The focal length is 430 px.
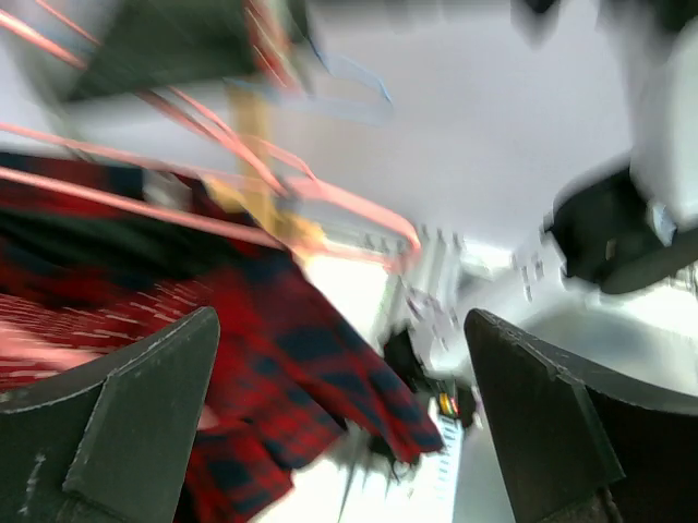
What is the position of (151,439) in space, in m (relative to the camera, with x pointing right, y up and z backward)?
(-0.047, -0.041, -0.098)

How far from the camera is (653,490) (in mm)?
64

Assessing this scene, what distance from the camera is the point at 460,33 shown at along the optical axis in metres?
0.516

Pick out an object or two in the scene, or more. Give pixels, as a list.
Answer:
- red plaid skirt [289,349]

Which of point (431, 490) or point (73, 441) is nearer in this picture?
point (73, 441)

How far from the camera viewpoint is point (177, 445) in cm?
11.3

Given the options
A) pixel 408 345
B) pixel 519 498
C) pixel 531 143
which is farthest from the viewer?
pixel 531 143

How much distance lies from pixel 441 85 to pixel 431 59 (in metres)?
0.038

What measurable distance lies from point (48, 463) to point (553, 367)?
9.6cm

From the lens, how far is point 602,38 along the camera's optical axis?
1.562 feet

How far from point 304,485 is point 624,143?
60.9 centimetres

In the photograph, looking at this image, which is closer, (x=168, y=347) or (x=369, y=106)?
(x=168, y=347)

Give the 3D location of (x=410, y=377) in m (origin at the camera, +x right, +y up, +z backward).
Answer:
(0.070, -0.131, -0.495)

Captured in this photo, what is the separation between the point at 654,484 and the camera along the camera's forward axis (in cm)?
6.3

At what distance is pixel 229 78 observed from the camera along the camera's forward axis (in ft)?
0.530

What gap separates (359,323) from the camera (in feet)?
2.264

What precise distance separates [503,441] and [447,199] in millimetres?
641

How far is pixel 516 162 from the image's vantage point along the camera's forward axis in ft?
2.068
